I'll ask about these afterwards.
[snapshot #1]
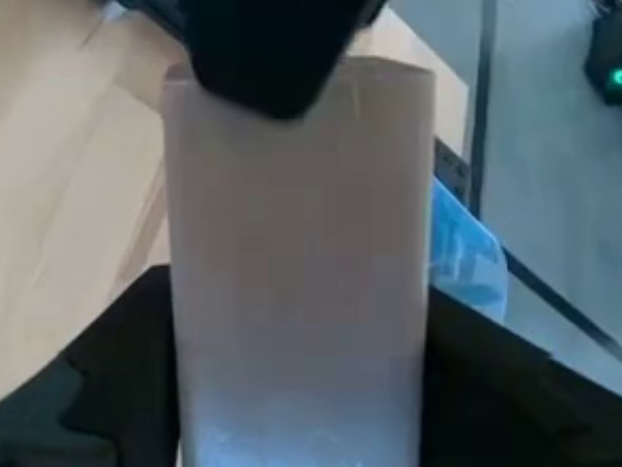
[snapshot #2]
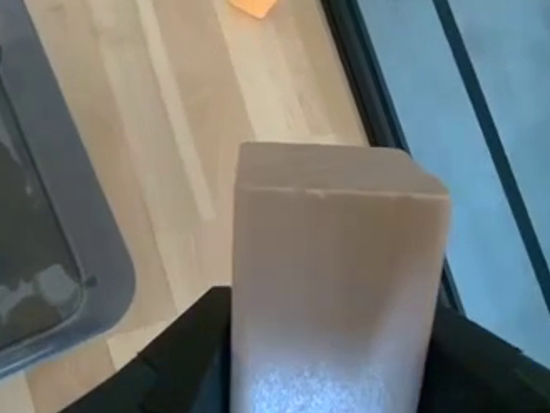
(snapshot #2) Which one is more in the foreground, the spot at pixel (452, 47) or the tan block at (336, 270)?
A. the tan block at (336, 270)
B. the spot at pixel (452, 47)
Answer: A
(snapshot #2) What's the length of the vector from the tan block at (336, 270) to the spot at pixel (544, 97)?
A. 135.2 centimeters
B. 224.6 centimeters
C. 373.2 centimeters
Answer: B
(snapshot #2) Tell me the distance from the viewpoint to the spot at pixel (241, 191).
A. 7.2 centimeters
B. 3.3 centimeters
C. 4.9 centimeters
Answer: A
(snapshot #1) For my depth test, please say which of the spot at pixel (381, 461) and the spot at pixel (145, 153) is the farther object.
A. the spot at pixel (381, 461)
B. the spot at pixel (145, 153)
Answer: B
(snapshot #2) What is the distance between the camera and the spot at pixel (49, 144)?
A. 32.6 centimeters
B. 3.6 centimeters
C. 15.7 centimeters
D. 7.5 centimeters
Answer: A
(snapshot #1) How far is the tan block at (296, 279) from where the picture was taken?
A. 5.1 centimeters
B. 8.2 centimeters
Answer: B
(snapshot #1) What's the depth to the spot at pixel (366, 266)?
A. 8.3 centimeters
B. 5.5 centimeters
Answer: A
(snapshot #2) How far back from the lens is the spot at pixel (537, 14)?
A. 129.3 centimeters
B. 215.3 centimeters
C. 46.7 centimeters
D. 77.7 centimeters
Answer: B
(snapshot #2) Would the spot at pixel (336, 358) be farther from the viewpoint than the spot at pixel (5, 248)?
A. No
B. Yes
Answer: A
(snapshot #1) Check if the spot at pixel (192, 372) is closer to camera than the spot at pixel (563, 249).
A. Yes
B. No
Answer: A
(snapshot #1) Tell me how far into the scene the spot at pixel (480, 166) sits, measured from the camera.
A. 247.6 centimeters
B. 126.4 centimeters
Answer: A
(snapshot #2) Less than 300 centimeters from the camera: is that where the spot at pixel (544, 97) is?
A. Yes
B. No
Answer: A
